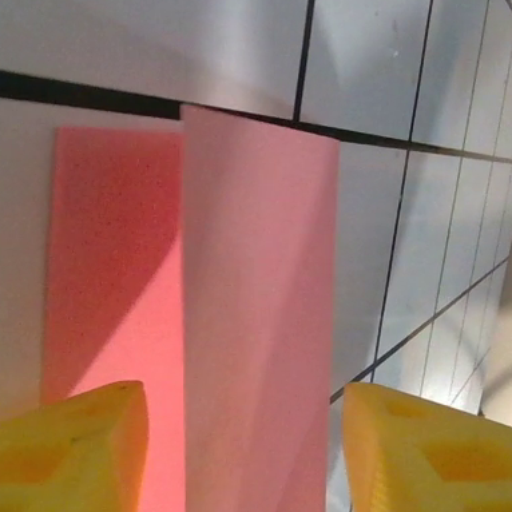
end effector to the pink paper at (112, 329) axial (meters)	0.012
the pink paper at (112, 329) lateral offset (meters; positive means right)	-0.025
